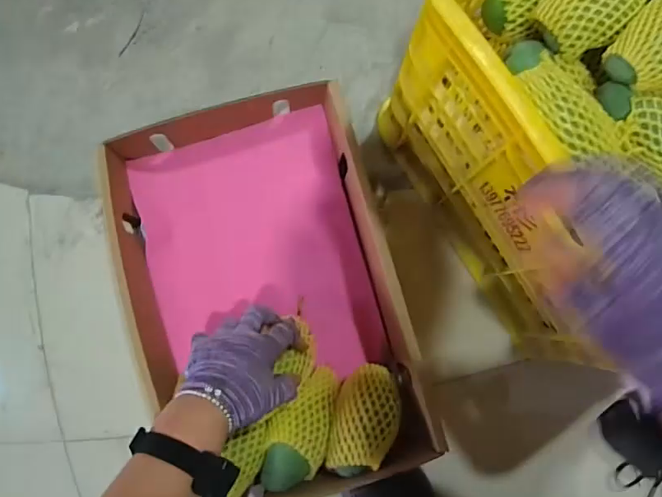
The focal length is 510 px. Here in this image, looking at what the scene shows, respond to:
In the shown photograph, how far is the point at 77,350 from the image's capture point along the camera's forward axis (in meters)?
0.592

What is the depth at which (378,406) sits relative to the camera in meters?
0.502

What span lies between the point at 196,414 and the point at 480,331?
362 millimetres

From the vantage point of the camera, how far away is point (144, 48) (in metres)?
0.637

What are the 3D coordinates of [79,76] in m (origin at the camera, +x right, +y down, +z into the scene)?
(-0.366, -0.234, 0.628)

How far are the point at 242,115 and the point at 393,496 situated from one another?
46.1cm

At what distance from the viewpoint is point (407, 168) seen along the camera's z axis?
1.989 ft

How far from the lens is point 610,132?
0.336 m

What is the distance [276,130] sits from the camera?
1.878 ft

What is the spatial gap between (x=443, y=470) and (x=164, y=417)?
1.241 ft

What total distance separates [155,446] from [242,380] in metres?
0.099

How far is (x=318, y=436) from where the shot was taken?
1.615 ft

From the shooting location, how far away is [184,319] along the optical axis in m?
0.580

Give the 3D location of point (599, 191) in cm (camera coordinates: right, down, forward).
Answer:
(11.3, -2.3, 19.2)

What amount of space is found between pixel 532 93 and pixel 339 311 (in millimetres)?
336

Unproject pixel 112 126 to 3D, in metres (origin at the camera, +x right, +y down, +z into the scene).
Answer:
(-0.298, -0.157, 0.623)

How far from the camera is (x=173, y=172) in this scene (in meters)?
0.578
